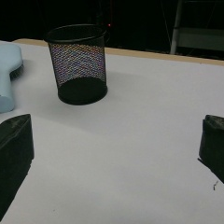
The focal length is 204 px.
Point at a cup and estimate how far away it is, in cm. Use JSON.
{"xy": [81, 63], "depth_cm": 27.4}
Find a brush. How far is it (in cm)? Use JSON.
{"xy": [3, 70], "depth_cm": 36.5}
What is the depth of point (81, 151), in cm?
23.3
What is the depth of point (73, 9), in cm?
172.5
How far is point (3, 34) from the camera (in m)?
1.410
